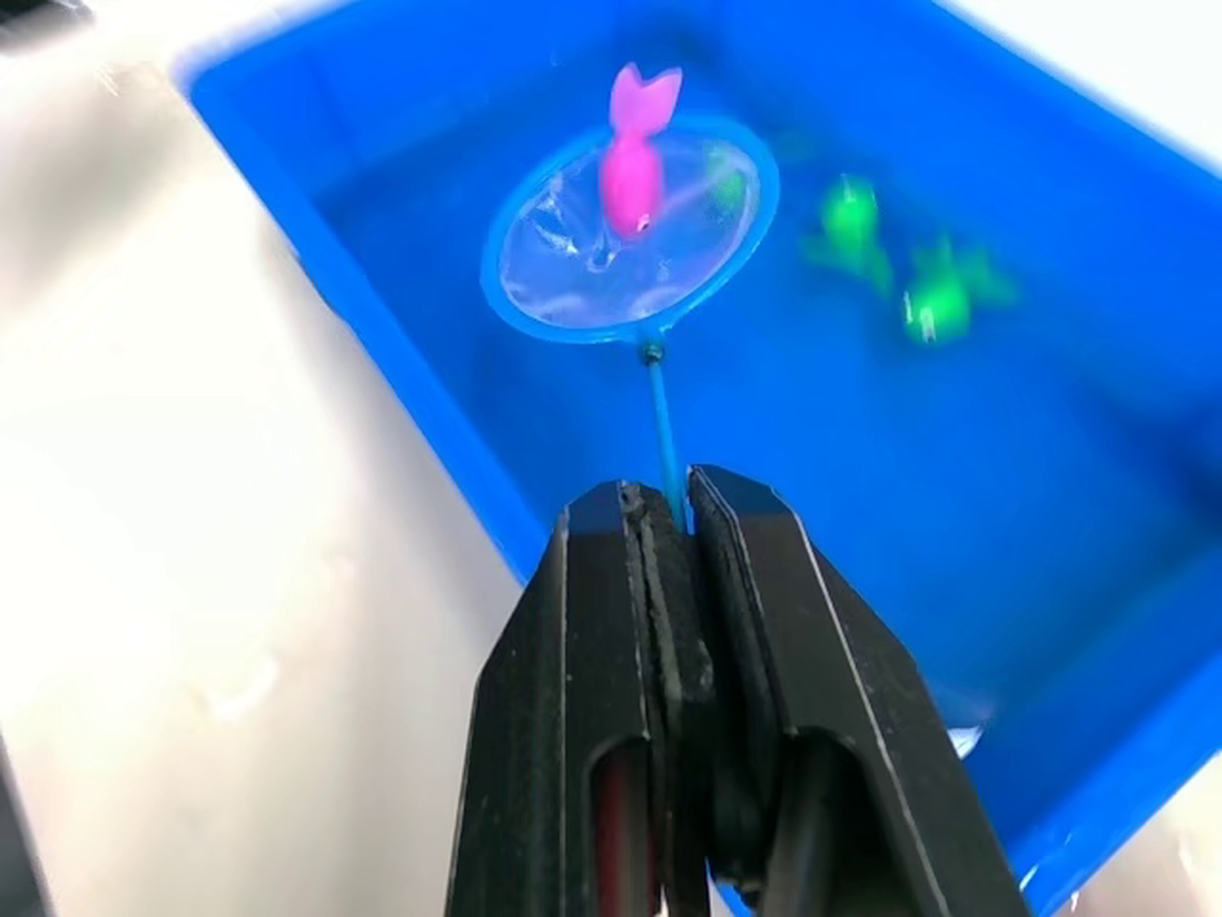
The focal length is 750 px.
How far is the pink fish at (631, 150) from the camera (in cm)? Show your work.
True size ≈ 1.3 cm
Opposite edges: (608, 147), (659, 155)
Apparent size = √((659 − 608)² + (155 − 147)²) = 52 px
Depth = focal length × true size ÷ apparent size = 750 × 1.3 ÷ 52 = 18.8 cm
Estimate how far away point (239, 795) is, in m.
0.206
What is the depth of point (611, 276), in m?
0.189
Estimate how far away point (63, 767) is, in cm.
21.8
